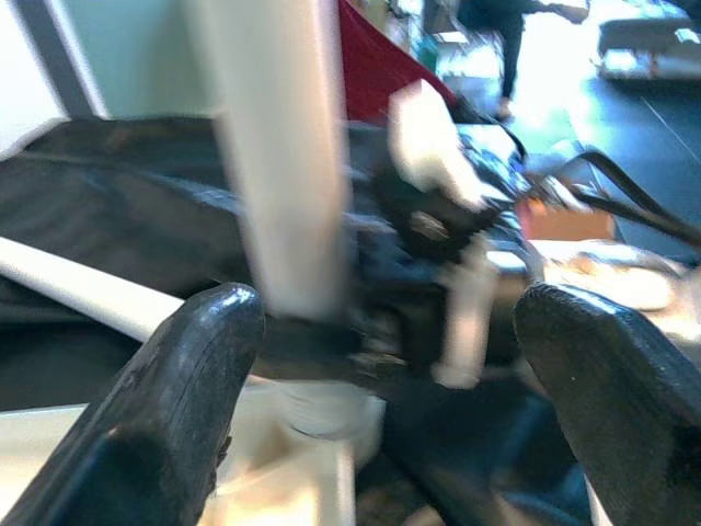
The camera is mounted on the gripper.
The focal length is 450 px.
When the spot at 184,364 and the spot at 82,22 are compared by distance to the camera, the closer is the spot at 184,364.
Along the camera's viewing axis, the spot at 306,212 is 7 in out.
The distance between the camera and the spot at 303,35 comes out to 5 in.
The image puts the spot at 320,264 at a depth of 7 in.
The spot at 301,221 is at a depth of 7 in.
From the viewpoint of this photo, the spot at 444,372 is 7 in away.
